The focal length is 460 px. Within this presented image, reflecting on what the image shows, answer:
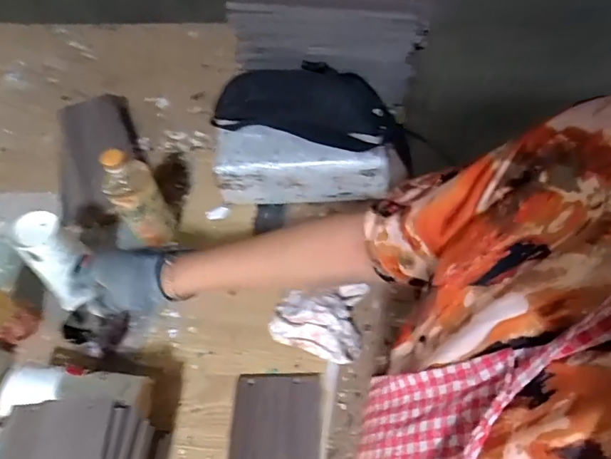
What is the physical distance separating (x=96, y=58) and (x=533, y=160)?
118.3cm

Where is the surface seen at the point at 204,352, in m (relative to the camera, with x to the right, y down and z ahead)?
(-0.151, 0.183, 0.689)

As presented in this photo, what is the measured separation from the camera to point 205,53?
1133mm

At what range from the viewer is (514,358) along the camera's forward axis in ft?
0.724

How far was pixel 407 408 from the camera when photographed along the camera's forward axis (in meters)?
0.267

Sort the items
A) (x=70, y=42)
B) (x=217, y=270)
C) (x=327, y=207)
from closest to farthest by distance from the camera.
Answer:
(x=217, y=270), (x=327, y=207), (x=70, y=42)

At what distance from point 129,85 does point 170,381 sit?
75.6 centimetres

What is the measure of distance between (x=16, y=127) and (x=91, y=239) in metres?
0.378

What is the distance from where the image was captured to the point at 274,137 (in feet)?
2.606

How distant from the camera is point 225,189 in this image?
804 millimetres

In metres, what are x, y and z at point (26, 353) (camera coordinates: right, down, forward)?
(-0.432, 0.191, 0.719)

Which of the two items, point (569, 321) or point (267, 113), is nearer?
point (569, 321)

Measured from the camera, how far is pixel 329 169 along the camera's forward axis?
76.4cm

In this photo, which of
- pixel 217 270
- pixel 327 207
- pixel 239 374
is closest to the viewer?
pixel 217 270

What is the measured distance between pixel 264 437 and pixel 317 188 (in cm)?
40.1

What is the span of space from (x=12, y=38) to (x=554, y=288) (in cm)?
145.3

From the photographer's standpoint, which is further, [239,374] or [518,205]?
[239,374]

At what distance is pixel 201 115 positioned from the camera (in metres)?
1.018

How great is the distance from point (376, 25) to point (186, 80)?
1.779 ft

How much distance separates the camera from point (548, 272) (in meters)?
0.220

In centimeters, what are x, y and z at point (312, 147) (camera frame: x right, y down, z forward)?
(1.3, -13.7, 77.9)

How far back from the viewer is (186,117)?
3.391 feet
